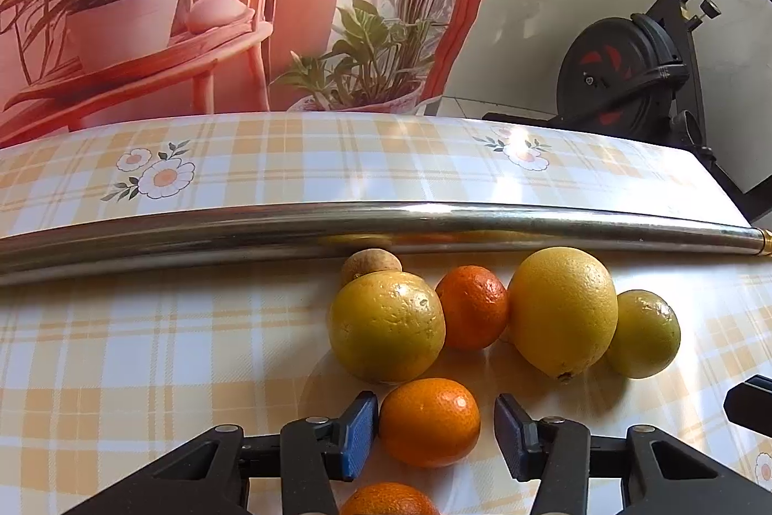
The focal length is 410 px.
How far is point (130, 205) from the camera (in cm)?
19.2
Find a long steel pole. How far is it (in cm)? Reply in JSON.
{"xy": [387, 226], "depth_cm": 19.6}
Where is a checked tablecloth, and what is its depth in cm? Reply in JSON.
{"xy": [166, 350], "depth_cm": 15.6}
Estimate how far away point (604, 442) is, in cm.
9.5
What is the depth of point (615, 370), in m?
0.205
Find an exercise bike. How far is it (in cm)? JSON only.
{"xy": [624, 74], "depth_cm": 91.7}
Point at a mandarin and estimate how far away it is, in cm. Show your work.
Position in the image: (472, 309)
Edge pixels: (466, 265), (482, 348)
Size in pixels = √((482 − 466)² + (348 − 265)²) = 85 px
Physical size ≈ 3.7 cm
Depth = focal length × physical size ÷ size in pixels = 410 × 3.7 ÷ 85 = 17.8 cm
